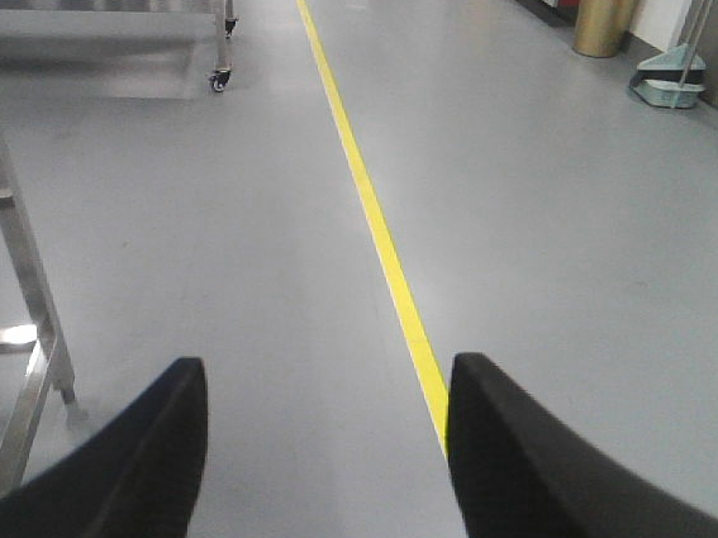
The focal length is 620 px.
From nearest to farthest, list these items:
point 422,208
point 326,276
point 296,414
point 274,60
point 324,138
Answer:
1. point 296,414
2. point 326,276
3. point 422,208
4. point 324,138
5. point 274,60

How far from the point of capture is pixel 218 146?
7.571 feet

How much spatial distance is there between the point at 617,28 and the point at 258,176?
2.235 meters

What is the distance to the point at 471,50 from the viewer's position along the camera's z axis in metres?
3.373

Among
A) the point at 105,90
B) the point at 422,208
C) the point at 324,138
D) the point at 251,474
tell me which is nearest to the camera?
the point at 251,474

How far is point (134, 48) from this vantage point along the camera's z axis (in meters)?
3.068

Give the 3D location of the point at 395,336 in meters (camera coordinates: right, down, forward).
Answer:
(0.091, 0.167, 1.575)

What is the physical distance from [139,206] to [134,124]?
622 mm

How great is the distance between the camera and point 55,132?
231.4 centimetres

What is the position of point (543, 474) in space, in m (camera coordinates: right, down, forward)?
(0.023, 0.026, 0.082)

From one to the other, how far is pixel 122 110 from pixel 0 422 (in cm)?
156.8

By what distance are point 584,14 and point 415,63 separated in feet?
3.175

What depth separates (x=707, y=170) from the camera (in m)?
2.414

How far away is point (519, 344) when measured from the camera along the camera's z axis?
1588 mm

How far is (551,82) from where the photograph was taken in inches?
119.64

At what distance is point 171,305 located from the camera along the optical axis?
1604 mm

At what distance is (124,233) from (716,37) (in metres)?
2.628

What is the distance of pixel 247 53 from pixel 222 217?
4.905ft

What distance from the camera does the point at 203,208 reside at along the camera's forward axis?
197.5 centimetres

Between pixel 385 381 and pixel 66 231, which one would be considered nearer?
pixel 385 381

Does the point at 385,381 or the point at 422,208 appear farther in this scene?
the point at 422,208

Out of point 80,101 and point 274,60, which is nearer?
point 80,101

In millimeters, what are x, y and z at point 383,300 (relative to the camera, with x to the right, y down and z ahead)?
(64, 84, 1679)
